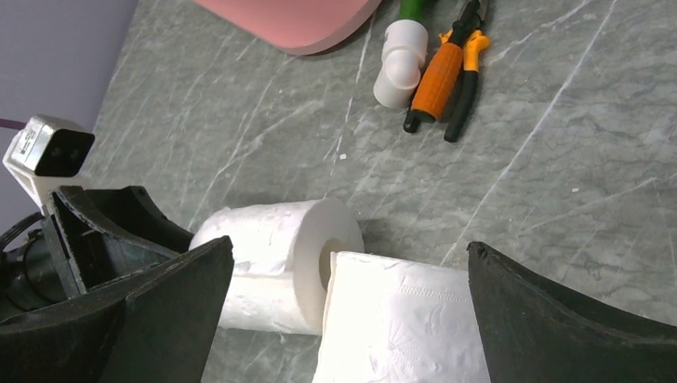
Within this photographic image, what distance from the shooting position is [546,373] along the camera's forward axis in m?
0.081

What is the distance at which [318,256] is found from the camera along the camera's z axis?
28.9 centimetres

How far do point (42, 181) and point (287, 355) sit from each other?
0.243 metres

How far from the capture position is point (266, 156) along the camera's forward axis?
1.474ft

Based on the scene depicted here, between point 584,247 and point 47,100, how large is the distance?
0.796 m

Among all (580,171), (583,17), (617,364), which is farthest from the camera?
(583,17)

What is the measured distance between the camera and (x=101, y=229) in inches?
11.45

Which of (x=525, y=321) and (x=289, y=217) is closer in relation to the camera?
(x=525, y=321)

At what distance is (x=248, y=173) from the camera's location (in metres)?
0.458

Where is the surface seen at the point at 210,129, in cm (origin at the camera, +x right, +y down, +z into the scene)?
(-15.9, -7.7, 51.7)

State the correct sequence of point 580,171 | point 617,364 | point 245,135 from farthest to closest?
point 245,135 > point 580,171 > point 617,364

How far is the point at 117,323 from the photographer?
84 millimetres

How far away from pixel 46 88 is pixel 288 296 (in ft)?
2.139

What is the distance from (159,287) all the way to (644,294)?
0.894 ft

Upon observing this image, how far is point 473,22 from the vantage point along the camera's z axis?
13.11 inches

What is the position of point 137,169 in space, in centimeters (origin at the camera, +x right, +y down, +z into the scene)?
(-28.4, -3.1, 58.6)

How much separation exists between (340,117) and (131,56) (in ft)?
1.530

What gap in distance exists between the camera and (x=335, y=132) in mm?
404

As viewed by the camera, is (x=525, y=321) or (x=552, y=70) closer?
(x=525, y=321)

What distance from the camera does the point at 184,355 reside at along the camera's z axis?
11.4cm

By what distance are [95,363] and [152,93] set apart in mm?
610

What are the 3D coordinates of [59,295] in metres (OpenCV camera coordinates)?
(-0.211, 0.079, 0.315)

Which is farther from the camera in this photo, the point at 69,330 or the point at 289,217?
the point at 289,217
